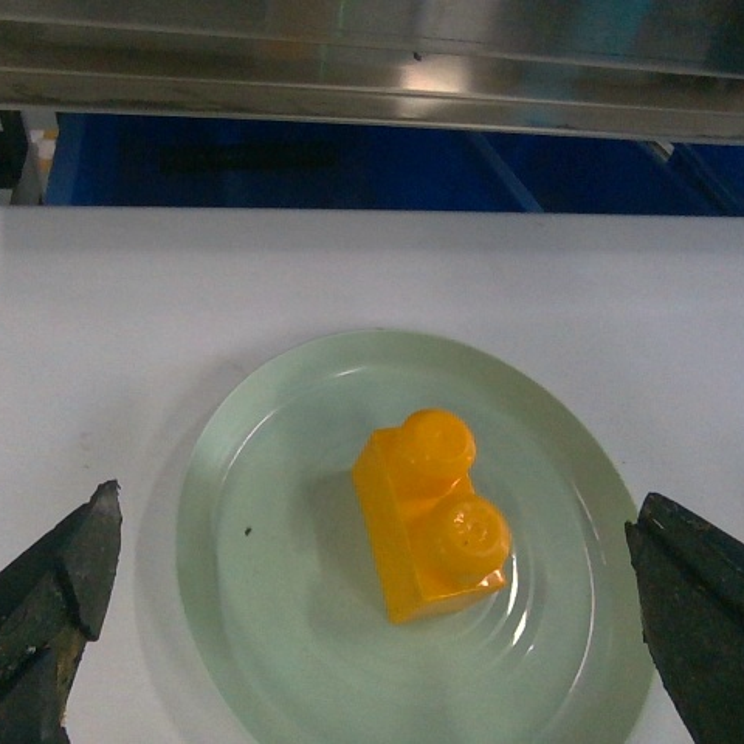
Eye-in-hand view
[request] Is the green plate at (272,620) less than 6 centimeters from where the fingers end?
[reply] no
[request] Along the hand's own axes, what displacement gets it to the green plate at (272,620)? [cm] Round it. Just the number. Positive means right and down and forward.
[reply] [-3, 11, 7]
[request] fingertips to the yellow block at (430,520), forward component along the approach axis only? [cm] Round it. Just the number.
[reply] 8
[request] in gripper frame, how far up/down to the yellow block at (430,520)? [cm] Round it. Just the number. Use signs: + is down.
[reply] 7
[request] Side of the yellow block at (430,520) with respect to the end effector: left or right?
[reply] right
